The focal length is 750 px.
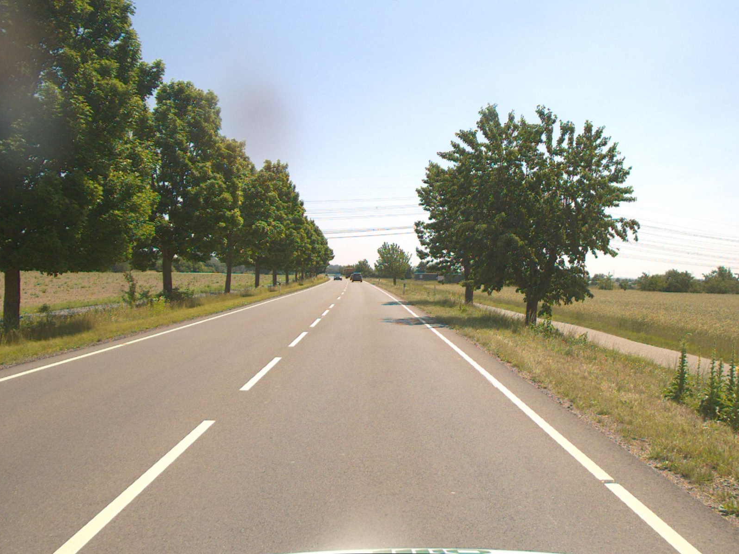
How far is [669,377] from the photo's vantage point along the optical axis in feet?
41.3

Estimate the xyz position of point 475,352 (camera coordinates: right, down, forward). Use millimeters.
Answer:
(2106, 1429, 14818)

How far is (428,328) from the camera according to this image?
21.2 meters

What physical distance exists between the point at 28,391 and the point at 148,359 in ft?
11.9

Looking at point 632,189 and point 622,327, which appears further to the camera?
point 622,327

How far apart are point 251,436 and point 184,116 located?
31997 millimetres

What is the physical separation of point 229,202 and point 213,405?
25636mm

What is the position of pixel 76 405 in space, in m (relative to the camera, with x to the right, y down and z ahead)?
(-3.31, 1.39, 8.57)

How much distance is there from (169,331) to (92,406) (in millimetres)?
10828

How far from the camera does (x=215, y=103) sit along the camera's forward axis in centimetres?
3593

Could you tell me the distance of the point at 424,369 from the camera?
479 inches

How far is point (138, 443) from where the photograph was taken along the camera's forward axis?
6.77 metres

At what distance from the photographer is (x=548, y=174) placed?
25366mm

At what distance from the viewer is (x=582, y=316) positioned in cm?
4227

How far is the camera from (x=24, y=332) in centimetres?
1729

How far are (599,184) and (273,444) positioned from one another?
2195cm

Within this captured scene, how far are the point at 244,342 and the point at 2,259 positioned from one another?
642 cm

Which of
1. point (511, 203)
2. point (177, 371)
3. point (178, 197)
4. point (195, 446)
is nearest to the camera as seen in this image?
point (195, 446)

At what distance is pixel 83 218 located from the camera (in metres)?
17.8

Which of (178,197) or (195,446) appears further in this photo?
(178,197)

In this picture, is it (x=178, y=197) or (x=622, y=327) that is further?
(x=622, y=327)

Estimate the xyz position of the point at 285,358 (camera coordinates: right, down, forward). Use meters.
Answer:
(-1.50, 1.40, 13.40)

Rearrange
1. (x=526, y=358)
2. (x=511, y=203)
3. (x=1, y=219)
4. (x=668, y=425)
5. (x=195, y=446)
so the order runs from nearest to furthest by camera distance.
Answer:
1. (x=195, y=446)
2. (x=668, y=425)
3. (x=526, y=358)
4. (x=1, y=219)
5. (x=511, y=203)
